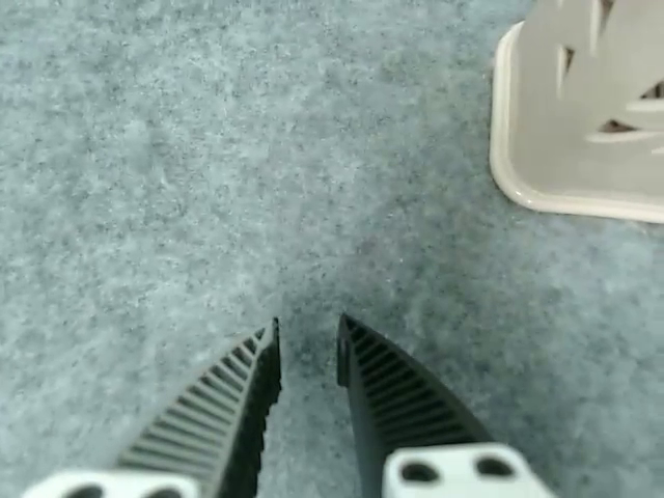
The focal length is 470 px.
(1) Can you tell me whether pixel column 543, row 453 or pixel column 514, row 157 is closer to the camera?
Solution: Pixel column 543, row 453
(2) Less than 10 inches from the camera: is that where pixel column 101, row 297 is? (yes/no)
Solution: Yes
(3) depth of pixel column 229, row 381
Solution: 3.9 inches
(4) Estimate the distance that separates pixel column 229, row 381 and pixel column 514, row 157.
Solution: 4.9 inches
